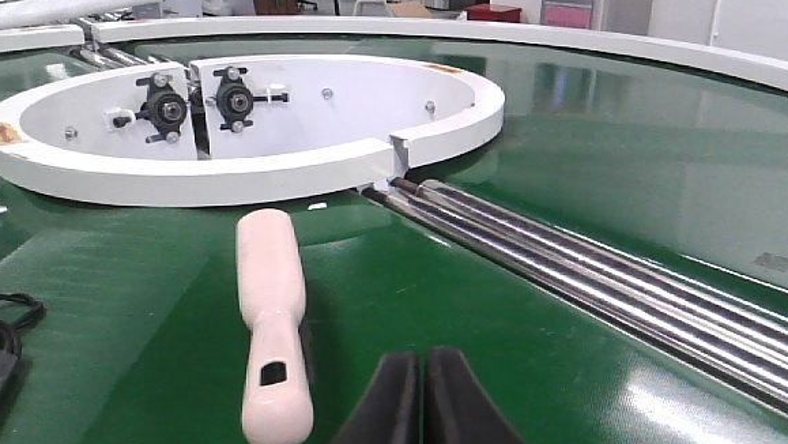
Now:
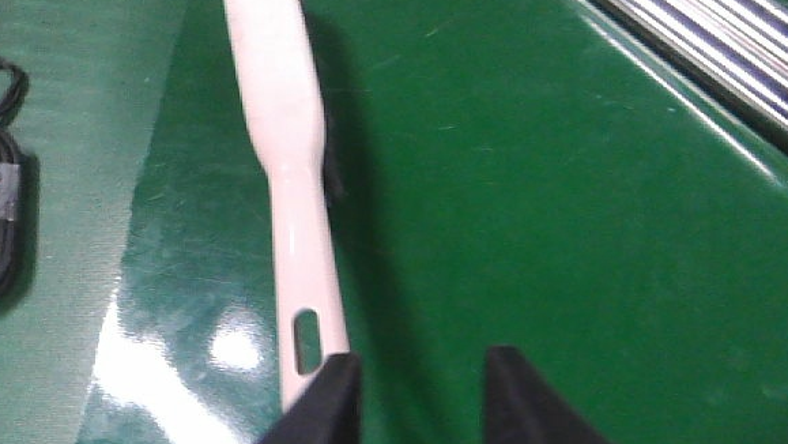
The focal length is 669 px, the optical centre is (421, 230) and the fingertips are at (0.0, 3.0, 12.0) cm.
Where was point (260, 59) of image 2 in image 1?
[258, 263]
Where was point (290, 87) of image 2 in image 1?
[280, 275]
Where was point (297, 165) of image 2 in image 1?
[278, 309]
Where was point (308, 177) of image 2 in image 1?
[286, 316]
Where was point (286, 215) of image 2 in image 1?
[264, 329]
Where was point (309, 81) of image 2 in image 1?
[297, 274]
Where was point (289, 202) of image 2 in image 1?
[268, 325]
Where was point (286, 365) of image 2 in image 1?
[250, 386]
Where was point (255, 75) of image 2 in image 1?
[252, 271]
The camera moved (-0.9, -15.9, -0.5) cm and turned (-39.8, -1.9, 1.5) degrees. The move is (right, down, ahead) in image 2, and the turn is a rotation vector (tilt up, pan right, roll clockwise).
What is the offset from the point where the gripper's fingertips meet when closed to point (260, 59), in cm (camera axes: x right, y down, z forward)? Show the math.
In image 1: (258, 263)
Lens distortion: small
Corrected for the turn = (258, 263) rotated by (39.8, 1.9, -1.5) degrees = (239, -266)
Disparity in y = -266 - 59 = -325 px
Pixels from centre = -266 - 230 = -496 px
Depth = (focal length * move down - pixels from centre * move ahead) / disparity = (669 * (-15.9) - (-496) * (-0.5)) / (-325) = (-10637.1 - 248) / (-325) = -10885.1 / (-325) = 33.5 cm
Right of the camera = (x - centre x) * depth / focal length = (260 - 421) * 33.5 / 669 = -8.1 cm
Down from the camera = (y - centre y) * depth / focal length = (59 - 230) * 33.5 / 669 = -8.6 cm
Offset = (right, down, depth) - fingertips = (-8.1, -8.6, 33.5) - (0.0, 3.0, 12.0) = (-8.1, -11.6, 21.5) cm
Between the fingers? no
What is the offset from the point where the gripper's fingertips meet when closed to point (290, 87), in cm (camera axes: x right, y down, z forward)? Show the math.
In image 1: (280, 275)
Lens distortion: small
Corrected for the turn = (280, 275) rotated by (39.8, 1.9, -1.5) degrees = (269, -249)
Disparity in y = -249 - 87 = -336 px
Pixels from centre = -249 - 230 = -479 px
Depth = (focal length * move down - pixels from centre * move ahead) / disparity = (669 * (-15.9) - (-479) * (-0.5)) / (-336) = (-10637.1 - 239.5) / (-336) = -10876.6 / (-336) = 32.4 cm
Right of the camera = (x - centre x) * depth / focal length = (290 - 421) * 32.4 / 669 = -6.3 cm
Down from the camera = (y - centre y) * depth / focal length = (87 - 230) * 32.4 / 669 = -6.9 cm
Offset = (right, down, depth) - fingertips = (-6.3, -6.9, 32.4) - (0.0, 3.0, 12.0) = (-6.3, -9.9, 20.4) cm
Between the fingers? no
